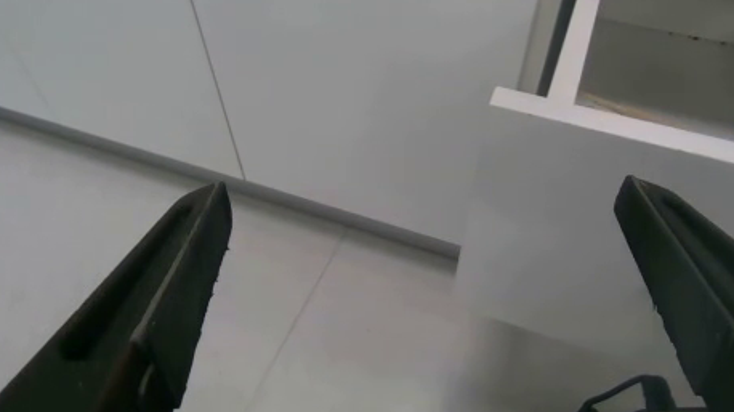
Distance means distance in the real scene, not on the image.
Checking: how far is pixel column 449, row 197 from pixel column 210, row 371? Round it. Say it as you would aloud.
Answer: Sixteen inches
Could you estimate how far pixel column 98, row 96 is from the camera? Round it. Say it as you would aloud.
Answer: Thirty-two inches
Need depth of pixel column 449, row 197 from the camera. Round it. Say it as you would aloud.
Answer: Twenty-six inches
What's the range from the camera to pixel column 393, row 244? Round it. Say it as you would aloud.
Answer: Thirty-three inches
depth of pixel column 52, row 250 relative to pixel column 210, row 371, how much more
Round it. Say it as you would aloud.
Answer: Five inches
Report the depth value at pixel column 215, row 138. Round it. Say it as you would aloud.
Answer: Thirty inches
Depth reading at pixel column 520, row 175? Round it. Say it as you would aloud.
Answer: Thirteen inches
